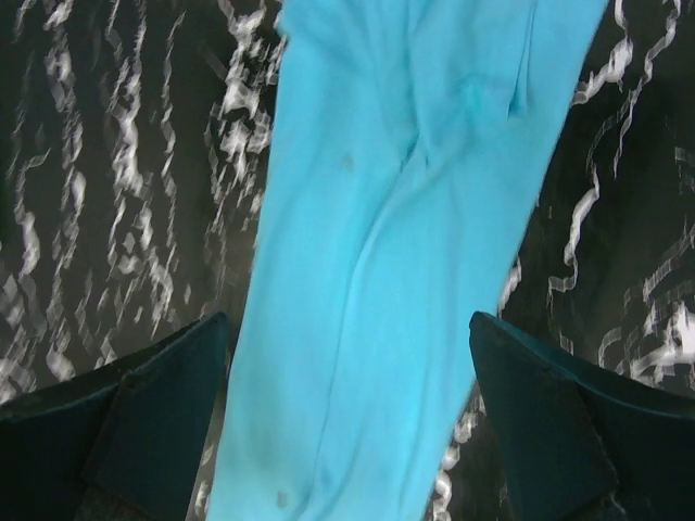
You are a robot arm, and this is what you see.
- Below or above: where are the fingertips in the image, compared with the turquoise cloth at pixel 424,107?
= below
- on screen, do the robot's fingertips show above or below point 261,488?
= above
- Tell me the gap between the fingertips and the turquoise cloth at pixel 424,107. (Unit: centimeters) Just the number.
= 19.2
